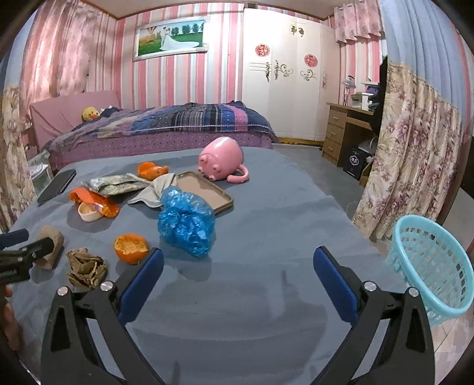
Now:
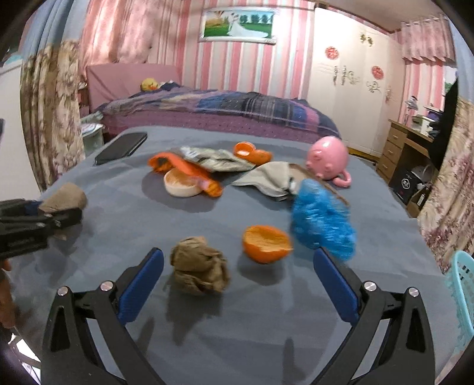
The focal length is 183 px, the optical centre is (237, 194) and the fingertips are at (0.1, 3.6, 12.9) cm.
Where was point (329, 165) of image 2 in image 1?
[216, 166]
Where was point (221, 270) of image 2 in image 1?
[96, 270]
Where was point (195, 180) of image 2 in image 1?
[95, 206]
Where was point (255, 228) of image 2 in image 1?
[122, 237]
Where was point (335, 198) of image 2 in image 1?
[196, 198]
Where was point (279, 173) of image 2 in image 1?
[161, 186]
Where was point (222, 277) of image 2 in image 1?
[96, 275]
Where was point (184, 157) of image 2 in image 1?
[90, 189]
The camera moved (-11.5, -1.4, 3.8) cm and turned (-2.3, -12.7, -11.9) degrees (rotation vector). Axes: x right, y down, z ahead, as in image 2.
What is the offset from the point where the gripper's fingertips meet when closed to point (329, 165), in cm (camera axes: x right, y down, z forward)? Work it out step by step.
In image 1: (216, 166)
Lens distortion: too large to triangulate
Depth ≈ 28.7 cm
Right of the camera ≈ 16.1 cm
Down from the camera ≈ -4.9 cm
From the fingertips = (right, down, depth) − fingertips = (16.1, -4.9, 28.7) − (0.1, 3.6, 12.9) = (16.0, -8.5, 15.8) cm
Would the fingertips close on that exact spot? no
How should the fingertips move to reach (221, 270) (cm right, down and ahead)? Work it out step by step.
In image 1: (96, 270)
Lens distortion: too large to triangulate
Depth ≈ 13.1 cm
Right of the camera ≈ -1.2 cm
Down from the camera ≈ 5.8 cm
From the fingertips = (right, down, depth) − fingertips = (-1.2, 5.8, 13.1) − (0.1, 3.6, 12.9) = (-1.3, 2.2, 0.2) cm
Would the fingertips close on that exact spot? no
